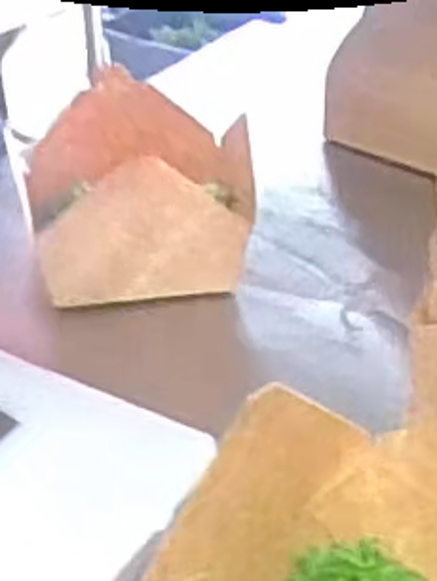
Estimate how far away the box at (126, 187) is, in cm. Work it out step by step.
Opposite edges: (114, 64), (114, 304)
Actual span ≈ 20.4 cm
Span in pixels = 304 - 64 = 240 px
Focal length ≈ 1110 px
Distance from the camera = focal length · actual span / span in pixels = 1110 · 20.4 / 240 = 94.3 cm
